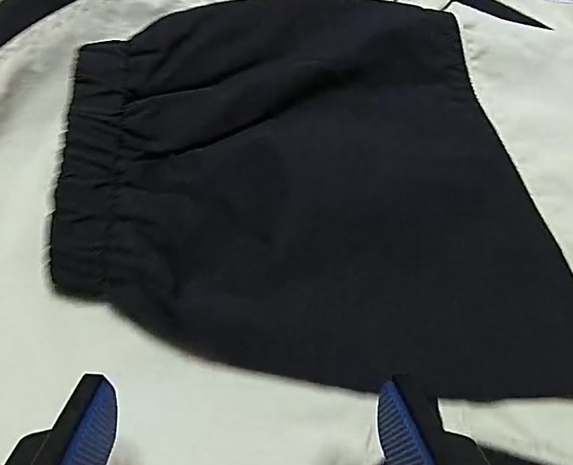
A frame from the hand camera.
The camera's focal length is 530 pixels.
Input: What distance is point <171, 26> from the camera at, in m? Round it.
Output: 0.21
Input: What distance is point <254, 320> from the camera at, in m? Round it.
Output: 0.18
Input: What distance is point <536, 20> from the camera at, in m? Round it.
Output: 0.29
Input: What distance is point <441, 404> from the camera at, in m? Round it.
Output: 0.18
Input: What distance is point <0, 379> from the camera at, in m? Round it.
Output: 0.16
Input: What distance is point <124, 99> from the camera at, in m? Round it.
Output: 0.20
